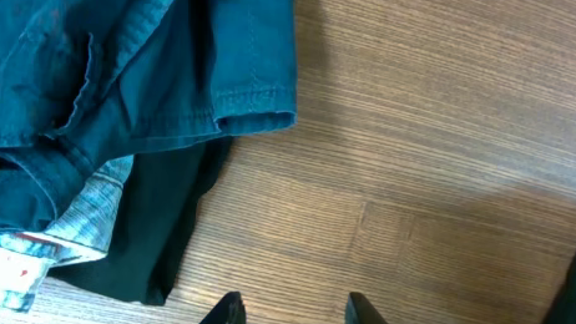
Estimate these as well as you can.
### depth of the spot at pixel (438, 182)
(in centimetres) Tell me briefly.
28 centimetres or so.

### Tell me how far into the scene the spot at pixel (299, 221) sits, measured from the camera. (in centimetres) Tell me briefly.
Estimated at 27 centimetres.

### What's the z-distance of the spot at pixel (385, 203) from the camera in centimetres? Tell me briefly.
Roughly 28 centimetres from the viewpoint.

